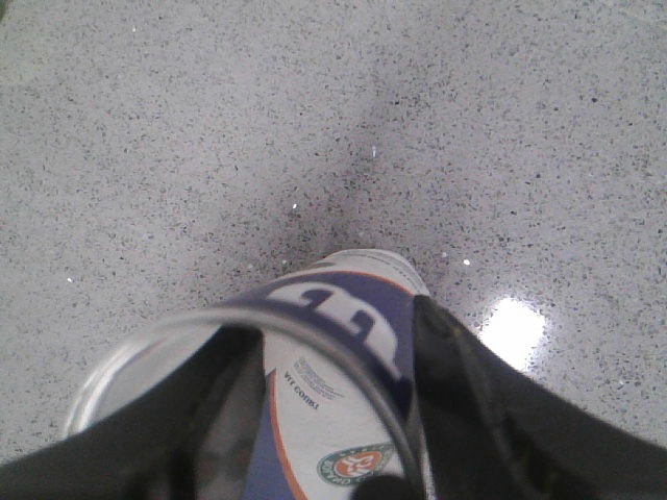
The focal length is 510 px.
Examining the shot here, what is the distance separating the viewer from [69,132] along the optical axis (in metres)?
0.353

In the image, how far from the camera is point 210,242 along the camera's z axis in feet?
1.067

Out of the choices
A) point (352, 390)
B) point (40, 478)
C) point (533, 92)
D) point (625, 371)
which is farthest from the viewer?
point (533, 92)

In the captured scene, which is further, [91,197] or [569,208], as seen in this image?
[91,197]

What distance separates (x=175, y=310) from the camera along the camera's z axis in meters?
0.320

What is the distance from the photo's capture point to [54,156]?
1.153 ft

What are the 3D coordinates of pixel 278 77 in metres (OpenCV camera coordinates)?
(-0.037, -0.099, 0.339)

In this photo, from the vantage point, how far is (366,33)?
13.23 inches

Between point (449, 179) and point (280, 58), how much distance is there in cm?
13.8

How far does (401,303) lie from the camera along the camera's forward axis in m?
0.192

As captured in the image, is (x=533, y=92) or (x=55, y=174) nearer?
(x=533, y=92)

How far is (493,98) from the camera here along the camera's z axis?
0.317m

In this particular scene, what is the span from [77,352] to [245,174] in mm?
154

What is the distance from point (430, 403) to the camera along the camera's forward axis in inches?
4.20

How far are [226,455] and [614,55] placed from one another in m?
0.323

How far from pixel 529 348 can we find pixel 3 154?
14.39 inches

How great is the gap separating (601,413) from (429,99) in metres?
0.204

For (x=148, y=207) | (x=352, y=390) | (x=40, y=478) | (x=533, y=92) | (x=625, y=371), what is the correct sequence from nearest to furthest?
(x=40, y=478)
(x=352, y=390)
(x=625, y=371)
(x=533, y=92)
(x=148, y=207)

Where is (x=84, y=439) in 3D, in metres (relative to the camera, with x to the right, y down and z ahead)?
(-0.034, 0.029, 0.070)

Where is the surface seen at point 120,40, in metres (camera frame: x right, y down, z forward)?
(-0.150, -0.131, 0.361)

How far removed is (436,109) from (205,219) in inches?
6.36

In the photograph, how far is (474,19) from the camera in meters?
0.328

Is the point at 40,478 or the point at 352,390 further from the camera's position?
the point at 352,390
